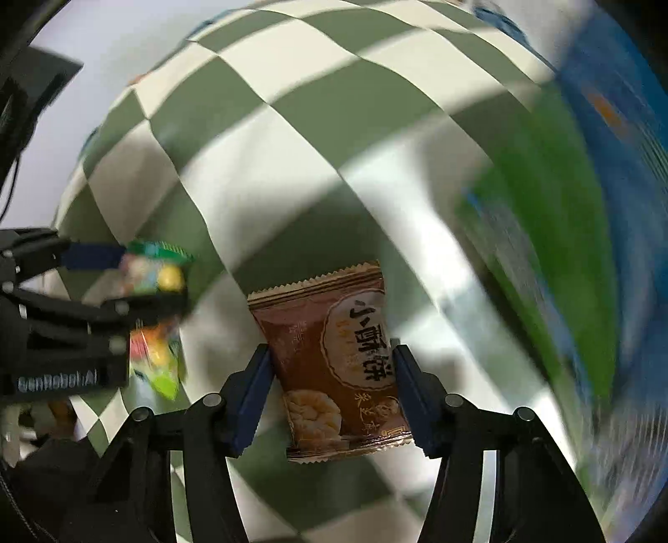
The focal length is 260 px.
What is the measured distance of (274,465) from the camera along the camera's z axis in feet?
0.42

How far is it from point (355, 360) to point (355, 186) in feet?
0.29

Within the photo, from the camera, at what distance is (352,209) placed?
0.13 m

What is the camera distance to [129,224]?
0.14 metres

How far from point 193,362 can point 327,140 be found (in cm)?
15.3

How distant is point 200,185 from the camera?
5.46 inches

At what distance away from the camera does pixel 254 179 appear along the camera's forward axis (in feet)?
0.44

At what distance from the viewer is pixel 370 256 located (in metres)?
0.13

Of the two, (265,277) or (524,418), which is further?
(265,277)

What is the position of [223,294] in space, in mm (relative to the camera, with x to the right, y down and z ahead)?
(-61, 7, 135)

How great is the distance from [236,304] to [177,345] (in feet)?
0.17

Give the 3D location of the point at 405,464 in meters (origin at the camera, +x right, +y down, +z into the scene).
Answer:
(0.042, 0.106, 0.118)

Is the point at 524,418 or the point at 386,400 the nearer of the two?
the point at 524,418

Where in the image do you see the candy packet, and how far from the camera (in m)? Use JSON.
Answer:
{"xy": [159, 284], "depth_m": 0.131}

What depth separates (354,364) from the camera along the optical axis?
0.11 metres

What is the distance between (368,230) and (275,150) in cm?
7.3

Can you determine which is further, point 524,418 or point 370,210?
point 370,210

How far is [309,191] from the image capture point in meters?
0.13

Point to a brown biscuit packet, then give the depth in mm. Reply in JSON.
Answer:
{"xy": [330, 368], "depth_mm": 113}
